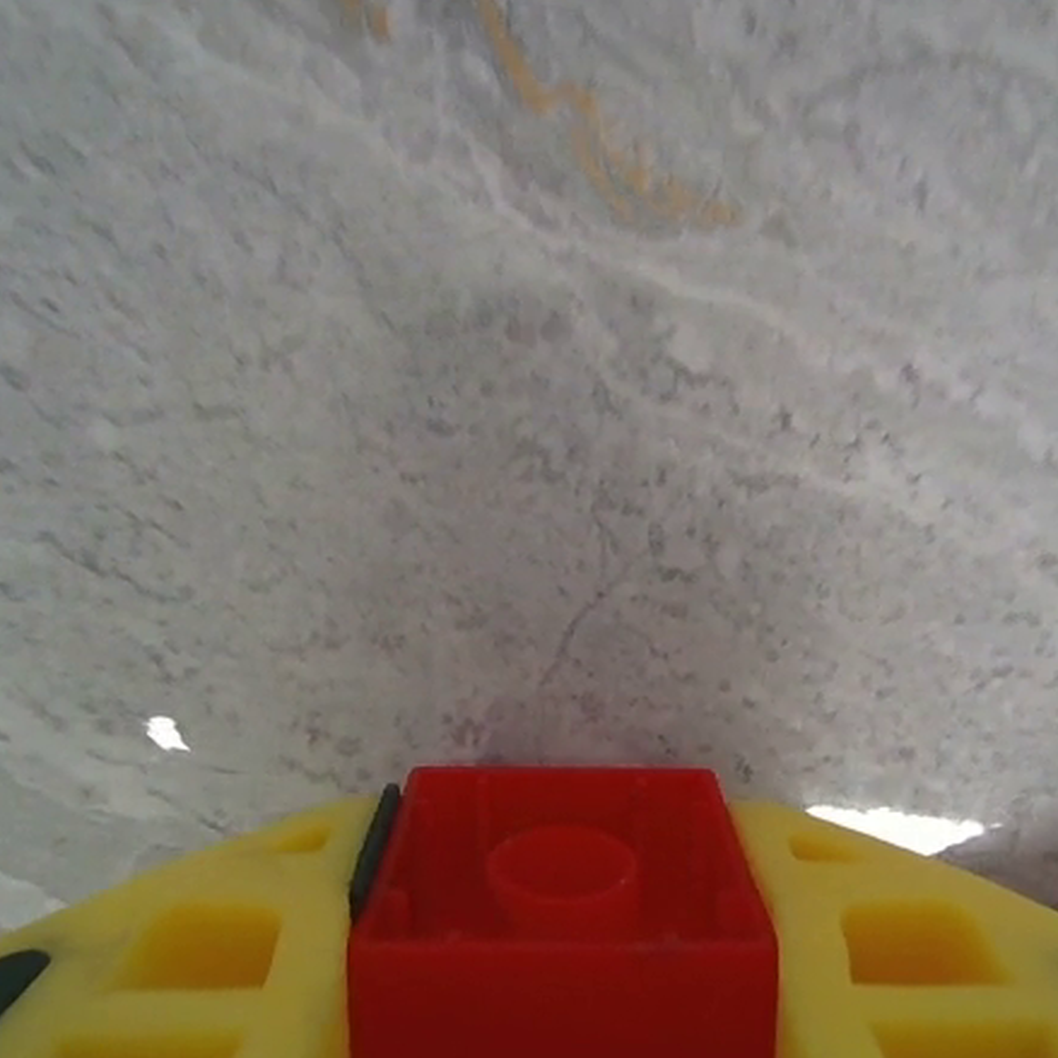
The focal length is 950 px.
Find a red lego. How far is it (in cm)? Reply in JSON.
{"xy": [567, 926], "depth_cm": 6.6}
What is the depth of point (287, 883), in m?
0.072
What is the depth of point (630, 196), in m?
0.096
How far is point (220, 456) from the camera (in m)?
0.098
